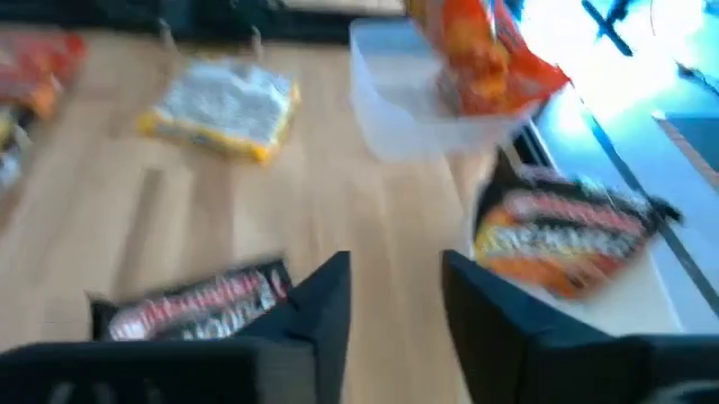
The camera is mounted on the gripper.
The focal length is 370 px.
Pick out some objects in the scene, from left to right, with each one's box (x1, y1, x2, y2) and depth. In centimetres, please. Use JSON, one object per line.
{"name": "red snack package", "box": [0, 31, 84, 118], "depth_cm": 34.9}
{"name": "black snack bar", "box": [91, 259, 292, 341], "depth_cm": 25.4}
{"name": "yellow silver snack package", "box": [139, 58, 300, 163], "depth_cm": 36.4}
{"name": "white plastic bin", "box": [351, 19, 531, 160], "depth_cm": 34.2}
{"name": "orange snack bag", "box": [408, 0, 568, 116], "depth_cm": 35.9}
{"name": "black orange snack package", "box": [473, 152, 681, 299], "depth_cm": 28.1}

